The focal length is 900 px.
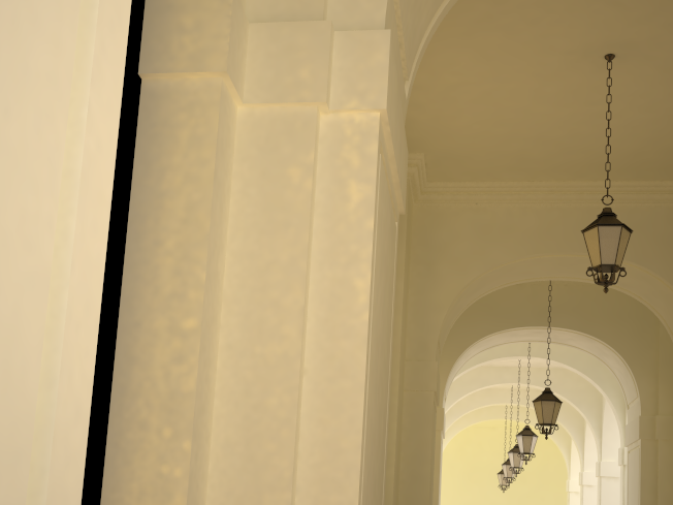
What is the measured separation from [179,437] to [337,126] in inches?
69.6

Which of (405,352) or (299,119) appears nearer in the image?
(299,119)

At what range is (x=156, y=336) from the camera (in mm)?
4039

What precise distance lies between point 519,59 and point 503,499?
30.4 meters

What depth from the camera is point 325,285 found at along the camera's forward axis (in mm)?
4427

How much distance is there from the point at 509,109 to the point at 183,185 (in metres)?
7.61

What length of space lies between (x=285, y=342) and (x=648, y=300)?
1068cm

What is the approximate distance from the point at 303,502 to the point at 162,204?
1.53 meters

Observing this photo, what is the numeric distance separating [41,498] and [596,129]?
11.3m

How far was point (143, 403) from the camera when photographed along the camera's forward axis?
3952 mm

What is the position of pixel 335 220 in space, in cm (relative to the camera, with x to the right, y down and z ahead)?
(0, -15, 452)

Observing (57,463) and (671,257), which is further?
(671,257)

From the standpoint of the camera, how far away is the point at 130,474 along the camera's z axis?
3.86m

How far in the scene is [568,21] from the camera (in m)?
9.40

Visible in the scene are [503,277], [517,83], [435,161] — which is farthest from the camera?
[503,277]

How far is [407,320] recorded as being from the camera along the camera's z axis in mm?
13018

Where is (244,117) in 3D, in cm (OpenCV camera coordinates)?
(-46, -66, 465)

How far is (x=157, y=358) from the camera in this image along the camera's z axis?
13.1 ft

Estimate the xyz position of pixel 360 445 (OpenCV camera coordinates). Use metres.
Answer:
(0.12, 0.90, 4.16)

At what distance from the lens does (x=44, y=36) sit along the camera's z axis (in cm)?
106

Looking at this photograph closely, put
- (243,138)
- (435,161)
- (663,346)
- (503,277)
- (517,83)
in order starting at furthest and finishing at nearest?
1. (663,346)
2. (503,277)
3. (435,161)
4. (517,83)
5. (243,138)

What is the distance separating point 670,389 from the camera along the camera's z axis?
16.5 m
